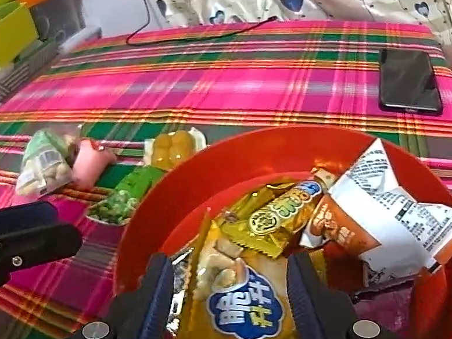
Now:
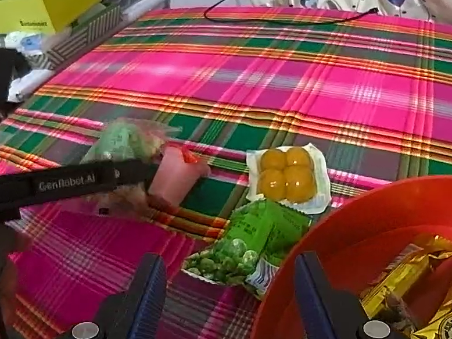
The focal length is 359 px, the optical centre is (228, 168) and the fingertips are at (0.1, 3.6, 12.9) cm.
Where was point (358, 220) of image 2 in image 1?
[208, 167]
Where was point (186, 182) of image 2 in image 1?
[98, 167]
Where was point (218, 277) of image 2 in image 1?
[112, 220]
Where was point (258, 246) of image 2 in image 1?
[139, 195]
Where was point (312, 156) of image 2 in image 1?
[193, 136]
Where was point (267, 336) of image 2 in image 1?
[140, 255]
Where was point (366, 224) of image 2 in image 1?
[216, 170]
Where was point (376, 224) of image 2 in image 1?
[226, 169]
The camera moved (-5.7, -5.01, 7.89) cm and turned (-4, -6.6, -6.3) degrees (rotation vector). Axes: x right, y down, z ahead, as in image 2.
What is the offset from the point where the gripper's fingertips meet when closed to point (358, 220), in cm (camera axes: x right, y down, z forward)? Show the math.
Match in image 1: (208, 167)
Lens distortion: small
With the camera's turn undone = (208, 167) rotated by (4, 6.6, 6.3) degrees = (251, 142)
Disparity in x = 251 - 358 = -107 px
Pixels from centre = 251 - 228 = 23 px
Depth = (focal length * move right - pixels from centre * move ahead) / disparity = (359 * (-5.7) - 23 * 7.89) / (-107) = (-2046.3 - 181.47) / (-107) = -2227.77 / (-107) = 20.8 cm
Right of the camera: about 8.0 cm
Down from the camera: about 3.2 cm
From the fingertips = (right, down, depth) - fingertips = (8.0, 3.2, 20.8) - (0.1, 3.6, 12.9) = (7.9, -0.4, 7.9) cm
Is that point where the fingertips would close? no
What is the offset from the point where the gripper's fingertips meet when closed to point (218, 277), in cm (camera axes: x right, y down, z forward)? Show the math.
Match in image 1: (112, 220)
Lens distortion: small
With the camera's turn undone = (112, 220) rotated by (4, 6.6, 6.3) degrees = (153, 183)
Disparity in y = 183 - 277 = -94 px
Pixels from centre = 183 - 168 = 15 px
Depth = (focal length * move down - pixels from centre * move ahead) / disparity = (359 * (-5.01) - 15 * 7.89) / (-94) = (-1798.59 - 118.35) / (-94) = -1916.94 / (-94) = 20.4 cm
Right of the camera: about -0.6 cm
Down from the camera: about 6.4 cm
From the fingertips = (right, down, depth) - fingertips = (-0.6, 6.4, 20.4) - (0.1, 3.6, 12.9) = (-0.7, 2.8, 7.5) cm
Is that point where the fingertips would close? no
